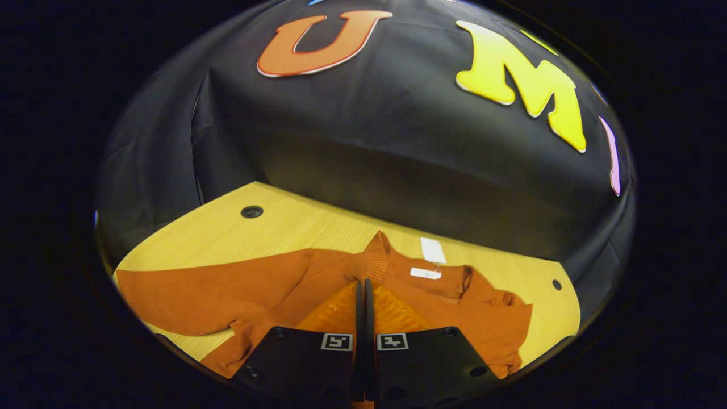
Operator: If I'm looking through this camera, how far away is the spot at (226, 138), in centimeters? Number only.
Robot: 35.9
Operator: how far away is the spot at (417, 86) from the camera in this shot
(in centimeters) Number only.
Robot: 22.8
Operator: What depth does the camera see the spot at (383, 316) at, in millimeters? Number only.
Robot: 89
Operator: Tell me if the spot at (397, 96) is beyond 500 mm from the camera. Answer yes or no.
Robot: No
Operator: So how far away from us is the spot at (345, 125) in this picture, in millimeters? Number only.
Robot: 297
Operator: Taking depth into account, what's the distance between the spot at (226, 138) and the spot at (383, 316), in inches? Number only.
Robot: 22.2
